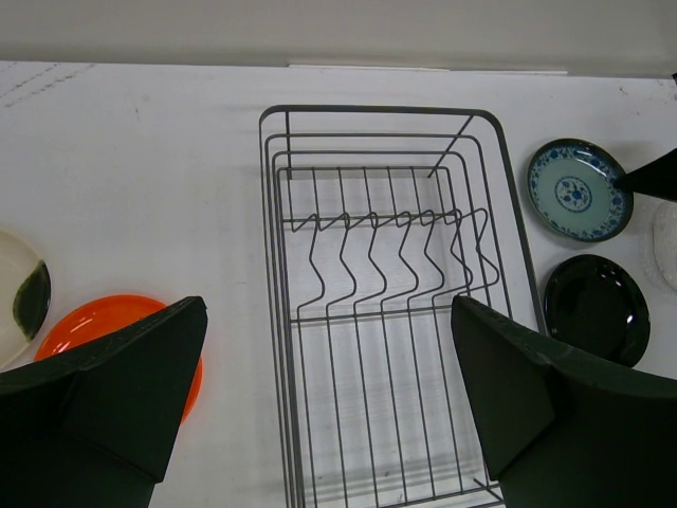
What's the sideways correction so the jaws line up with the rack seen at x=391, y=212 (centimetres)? Around 6.8 centimetres to the right.
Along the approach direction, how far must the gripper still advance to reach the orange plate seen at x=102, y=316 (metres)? That'd be 0.130 metres.
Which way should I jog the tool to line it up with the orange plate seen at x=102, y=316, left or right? Pretty sure it's left.
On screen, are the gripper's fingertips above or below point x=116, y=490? In the camera image, the gripper's fingertips are above point x=116, y=490.
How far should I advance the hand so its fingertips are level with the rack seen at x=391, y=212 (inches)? Approximately 11.0 inches.
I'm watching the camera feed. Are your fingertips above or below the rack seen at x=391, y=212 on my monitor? In the photo, the fingertips are below the rack seen at x=391, y=212.
